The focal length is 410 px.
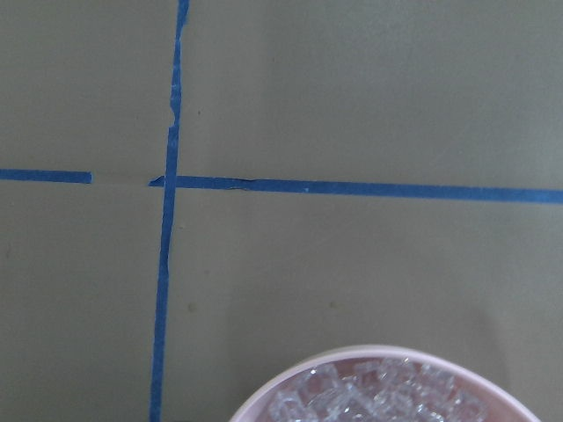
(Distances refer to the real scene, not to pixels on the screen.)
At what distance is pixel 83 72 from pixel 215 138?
137mm

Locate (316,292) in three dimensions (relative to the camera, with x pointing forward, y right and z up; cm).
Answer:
(31.4, 2.6, -6.4)

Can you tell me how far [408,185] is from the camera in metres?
0.306

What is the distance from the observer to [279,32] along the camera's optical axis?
326mm

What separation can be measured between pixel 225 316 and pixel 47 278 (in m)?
0.163

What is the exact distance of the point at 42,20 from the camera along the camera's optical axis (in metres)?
0.364

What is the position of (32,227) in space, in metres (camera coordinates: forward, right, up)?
(0.357, -0.220, -0.015)

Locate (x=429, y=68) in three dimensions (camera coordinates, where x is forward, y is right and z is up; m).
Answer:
(0.306, 0.111, 0.107)

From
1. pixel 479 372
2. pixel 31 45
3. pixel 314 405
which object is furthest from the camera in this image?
pixel 31 45

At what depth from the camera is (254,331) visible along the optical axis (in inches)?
12.61

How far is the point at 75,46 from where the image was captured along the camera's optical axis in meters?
0.357

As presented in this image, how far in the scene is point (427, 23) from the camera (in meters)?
0.308

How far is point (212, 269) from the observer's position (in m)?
0.328

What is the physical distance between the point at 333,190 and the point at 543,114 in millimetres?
159

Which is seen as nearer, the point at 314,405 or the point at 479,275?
the point at 314,405

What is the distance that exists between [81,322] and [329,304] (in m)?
0.211

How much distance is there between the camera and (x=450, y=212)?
300mm

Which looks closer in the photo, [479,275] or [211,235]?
[479,275]

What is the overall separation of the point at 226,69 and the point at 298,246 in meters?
0.156

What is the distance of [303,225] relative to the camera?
1.039 feet

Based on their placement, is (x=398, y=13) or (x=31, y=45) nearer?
(x=398, y=13)

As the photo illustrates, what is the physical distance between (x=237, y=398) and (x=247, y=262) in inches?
4.24

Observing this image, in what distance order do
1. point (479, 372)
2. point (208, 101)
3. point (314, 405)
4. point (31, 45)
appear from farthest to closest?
point (31, 45) > point (208, 101) > point (479, 372) > point (314, 405)
